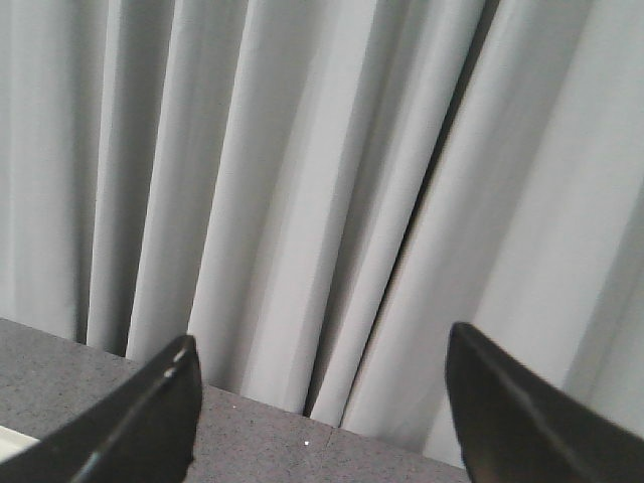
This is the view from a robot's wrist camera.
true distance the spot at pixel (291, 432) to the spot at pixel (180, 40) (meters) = 0.51
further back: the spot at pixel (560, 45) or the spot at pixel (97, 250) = spot at pixel (97, 250)
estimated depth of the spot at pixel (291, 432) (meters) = 0.64
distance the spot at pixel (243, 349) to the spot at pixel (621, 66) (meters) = 0.59
